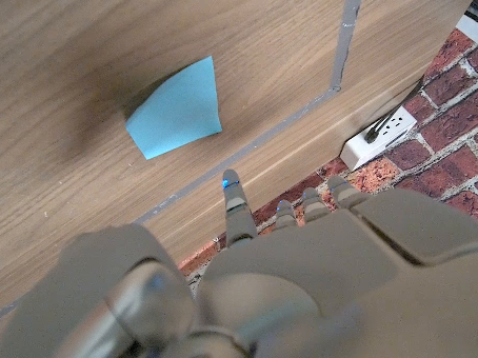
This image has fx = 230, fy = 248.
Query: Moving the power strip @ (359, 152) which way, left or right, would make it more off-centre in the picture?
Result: right
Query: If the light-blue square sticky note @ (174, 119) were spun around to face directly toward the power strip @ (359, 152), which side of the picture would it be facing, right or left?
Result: right
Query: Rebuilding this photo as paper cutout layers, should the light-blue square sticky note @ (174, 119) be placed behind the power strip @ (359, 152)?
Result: no
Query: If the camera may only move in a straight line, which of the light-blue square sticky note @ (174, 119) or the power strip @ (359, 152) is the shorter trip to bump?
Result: the light-blue square sticky note
